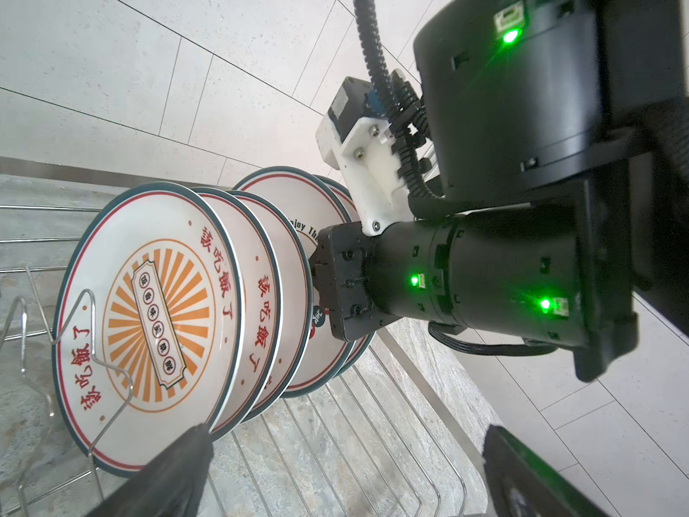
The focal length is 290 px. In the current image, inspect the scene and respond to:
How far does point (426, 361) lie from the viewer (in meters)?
0.54

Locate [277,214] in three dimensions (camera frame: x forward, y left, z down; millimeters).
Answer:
(227, 52, -31)

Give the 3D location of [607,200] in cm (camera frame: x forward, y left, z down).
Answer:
(9.6, -8.7, -1.8)

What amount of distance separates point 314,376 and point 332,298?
0.10 m

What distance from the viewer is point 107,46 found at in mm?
330

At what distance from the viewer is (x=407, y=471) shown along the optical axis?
13.77 inches

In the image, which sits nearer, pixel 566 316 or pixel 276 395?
pixel 566 316

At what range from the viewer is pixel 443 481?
1.214 feet

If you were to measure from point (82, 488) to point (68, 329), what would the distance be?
0.11m

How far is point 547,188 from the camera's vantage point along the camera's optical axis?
98 mm

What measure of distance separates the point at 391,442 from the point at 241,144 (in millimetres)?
475

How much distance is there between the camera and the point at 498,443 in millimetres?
83

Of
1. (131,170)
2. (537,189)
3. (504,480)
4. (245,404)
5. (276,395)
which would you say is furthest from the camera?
(131,170)

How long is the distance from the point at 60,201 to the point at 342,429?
0.41 m

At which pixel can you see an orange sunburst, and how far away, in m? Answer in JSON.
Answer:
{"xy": [157, 314], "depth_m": 0.203}

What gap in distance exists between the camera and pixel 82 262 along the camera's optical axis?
8.97 inches

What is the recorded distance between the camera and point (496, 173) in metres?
0.10

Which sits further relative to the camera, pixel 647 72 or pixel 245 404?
pixel 245 404
